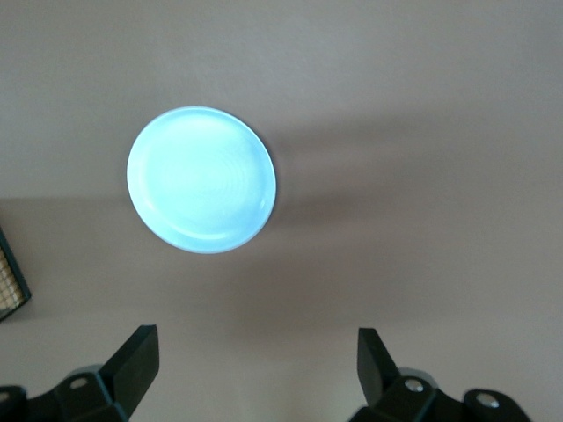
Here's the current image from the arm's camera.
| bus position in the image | no bus in this image |
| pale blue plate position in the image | (202, 179) |
